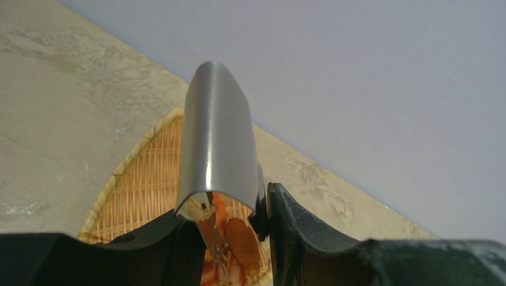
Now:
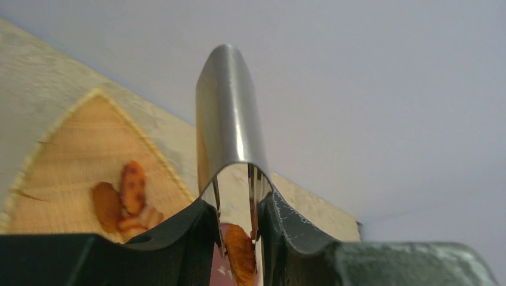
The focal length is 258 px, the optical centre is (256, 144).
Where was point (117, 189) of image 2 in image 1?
hidden
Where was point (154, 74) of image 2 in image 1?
[248, 85]
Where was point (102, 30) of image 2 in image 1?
[195, 36]
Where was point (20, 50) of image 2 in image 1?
[118, 64]
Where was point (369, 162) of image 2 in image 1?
out of view
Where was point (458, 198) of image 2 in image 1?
out of view
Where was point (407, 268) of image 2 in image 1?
on the gripper
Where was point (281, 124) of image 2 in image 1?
[407, 151]
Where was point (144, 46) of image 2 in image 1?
[239, 53]
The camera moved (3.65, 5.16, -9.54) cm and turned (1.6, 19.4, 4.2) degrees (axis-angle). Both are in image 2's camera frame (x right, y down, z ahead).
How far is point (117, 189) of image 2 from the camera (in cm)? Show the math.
Same point in image 1: hidden, so can't triangulate
Depth ≈ 35.2 cm
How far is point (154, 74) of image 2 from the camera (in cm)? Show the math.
Same point in image 1: (248, 85)
Lens distortion: small
Without the rotation = (248, 85) rotated by (-1.6, -19.4, -4.2) degrees = (152, 93)
Parallax in y = 93 - 74 = 19 px
Pixels from centre = 93 - 144 = -51 px
Depth = (focal length · move down - pixels from centre · move ahead) / parallax = (258 · 5.16 - (-51) · (-9.54)) / 19 = (1331.28 - 486.54) / 19 = 844.74 / 19 = 44.5 cm
